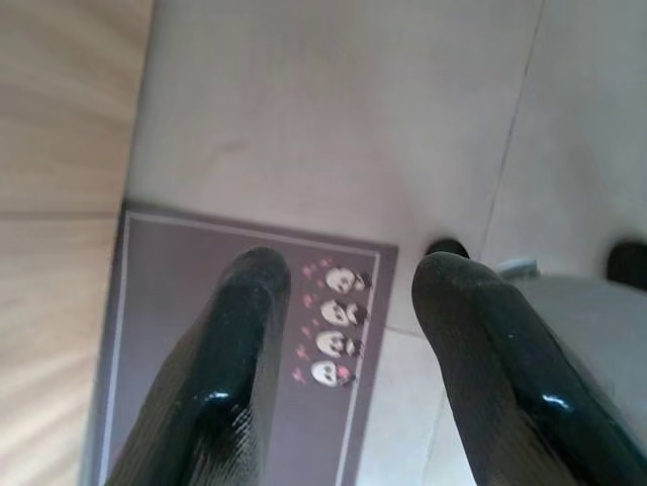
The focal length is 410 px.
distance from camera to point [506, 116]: 23.2 inches
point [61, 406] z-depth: 24.9 inches
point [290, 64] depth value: 24.5 inches
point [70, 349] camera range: 24.7 inches
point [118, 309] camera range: 26.9 inches
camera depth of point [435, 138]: 23.6 inches
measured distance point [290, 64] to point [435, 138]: 9.7 inches
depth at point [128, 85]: 24.8 inches
